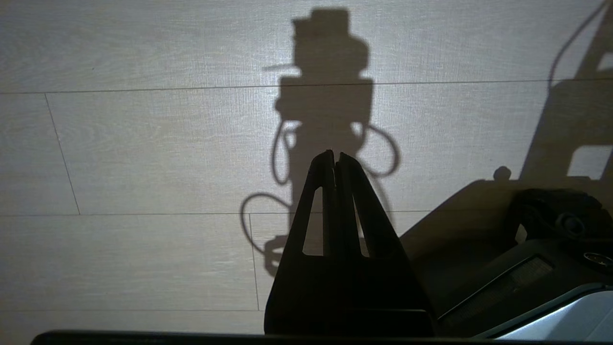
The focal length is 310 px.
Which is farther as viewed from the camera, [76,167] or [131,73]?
[76,167]

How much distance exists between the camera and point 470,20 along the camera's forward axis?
0.408 meters

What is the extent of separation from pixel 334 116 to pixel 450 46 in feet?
0.591

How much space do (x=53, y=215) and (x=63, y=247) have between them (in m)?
0.062

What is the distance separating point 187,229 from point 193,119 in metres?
0.186

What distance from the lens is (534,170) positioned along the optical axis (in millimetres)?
471

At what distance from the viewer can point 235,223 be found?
20.13 inches

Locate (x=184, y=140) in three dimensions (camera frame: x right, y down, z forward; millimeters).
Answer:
(-186, -54, 468)

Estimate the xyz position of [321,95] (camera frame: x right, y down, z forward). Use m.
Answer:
(0.019, -0.115, 0.443)

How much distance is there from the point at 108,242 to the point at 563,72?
2.446 feet

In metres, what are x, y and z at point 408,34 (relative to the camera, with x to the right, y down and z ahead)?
(0.134, -0.189, 0.415)

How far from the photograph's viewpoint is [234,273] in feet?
1.788

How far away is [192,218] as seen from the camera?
511mm

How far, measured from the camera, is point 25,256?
551 millimetres

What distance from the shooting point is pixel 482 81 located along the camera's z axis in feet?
1.418

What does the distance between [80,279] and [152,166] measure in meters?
0.277

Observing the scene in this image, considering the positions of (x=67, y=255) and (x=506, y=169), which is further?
(x=67, y=255)

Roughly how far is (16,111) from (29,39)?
111mm

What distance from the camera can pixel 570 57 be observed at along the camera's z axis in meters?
0.419

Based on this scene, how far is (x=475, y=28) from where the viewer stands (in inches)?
16.18

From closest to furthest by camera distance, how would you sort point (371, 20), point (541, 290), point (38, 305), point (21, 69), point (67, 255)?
1. point (541, 290)
2. point (371, 20)
3. point (21, 69)
4. point (67, 255)
5. point (38, 305)

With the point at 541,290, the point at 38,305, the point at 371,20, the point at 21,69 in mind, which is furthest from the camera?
the point at 38,305
